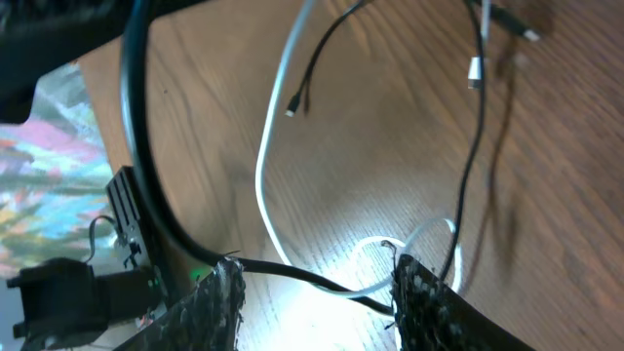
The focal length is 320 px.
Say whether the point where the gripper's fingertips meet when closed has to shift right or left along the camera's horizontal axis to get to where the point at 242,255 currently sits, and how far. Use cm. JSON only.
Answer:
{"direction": "left", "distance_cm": 8.2}

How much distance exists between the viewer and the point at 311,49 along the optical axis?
14.44 inches

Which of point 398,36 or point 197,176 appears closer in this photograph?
point 398,36

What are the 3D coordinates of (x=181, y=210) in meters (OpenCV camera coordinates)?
(-0.183, 0.052, 0.453)

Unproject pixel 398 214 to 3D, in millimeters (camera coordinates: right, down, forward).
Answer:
(83, 37, 296)

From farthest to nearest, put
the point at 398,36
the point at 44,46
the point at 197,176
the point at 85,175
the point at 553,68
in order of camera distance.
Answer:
the point at 85,175 > the point at 197,176 > the point at 398,36 > the point at 553,68 > the point at 44,46

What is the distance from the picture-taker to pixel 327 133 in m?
0.345

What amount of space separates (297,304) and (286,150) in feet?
0.562

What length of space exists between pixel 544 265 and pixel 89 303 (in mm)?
457

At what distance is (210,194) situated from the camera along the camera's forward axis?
0.427 m

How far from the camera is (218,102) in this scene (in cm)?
43.7

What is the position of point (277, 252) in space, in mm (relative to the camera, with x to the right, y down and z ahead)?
(-36, 89, 361)

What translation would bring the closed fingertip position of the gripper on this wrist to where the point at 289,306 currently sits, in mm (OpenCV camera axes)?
(-22, 110, 250)

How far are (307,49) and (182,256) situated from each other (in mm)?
323

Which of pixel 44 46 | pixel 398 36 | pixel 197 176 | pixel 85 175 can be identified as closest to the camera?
pixel 44 46

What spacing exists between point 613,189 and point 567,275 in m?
0.069

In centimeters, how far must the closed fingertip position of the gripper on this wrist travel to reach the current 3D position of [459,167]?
22.5

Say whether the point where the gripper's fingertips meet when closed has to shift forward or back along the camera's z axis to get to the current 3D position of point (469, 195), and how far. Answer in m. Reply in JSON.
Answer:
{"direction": "forward", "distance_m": 0.172}

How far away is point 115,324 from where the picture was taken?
0.384 metres

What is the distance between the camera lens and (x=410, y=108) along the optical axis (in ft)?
0.985

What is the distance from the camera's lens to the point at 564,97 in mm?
241

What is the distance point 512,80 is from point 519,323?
19.3 cm

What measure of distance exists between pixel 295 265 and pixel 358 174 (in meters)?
0.122

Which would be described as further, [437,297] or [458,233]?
[458,233]

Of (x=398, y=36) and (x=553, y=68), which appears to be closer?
(x=553, y=68)

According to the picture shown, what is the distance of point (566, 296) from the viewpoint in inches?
8.95

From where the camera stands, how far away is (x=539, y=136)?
0.808 feet
